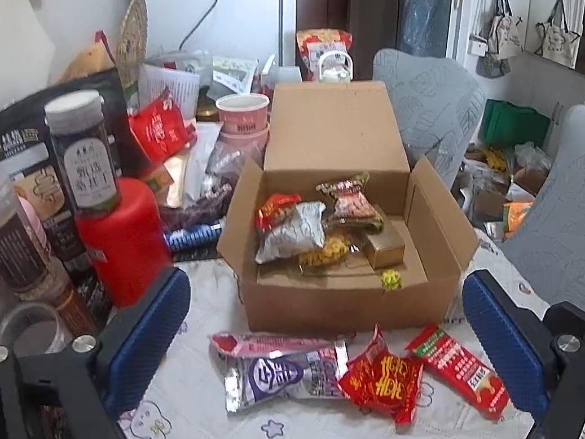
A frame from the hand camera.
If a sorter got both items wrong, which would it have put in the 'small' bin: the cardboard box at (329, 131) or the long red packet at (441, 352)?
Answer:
the cardboard box
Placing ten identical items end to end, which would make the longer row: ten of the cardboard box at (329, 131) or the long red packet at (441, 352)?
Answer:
the cardboard box
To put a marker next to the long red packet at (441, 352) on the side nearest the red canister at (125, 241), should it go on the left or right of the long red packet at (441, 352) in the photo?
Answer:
left
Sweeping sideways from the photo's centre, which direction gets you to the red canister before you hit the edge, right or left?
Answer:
left
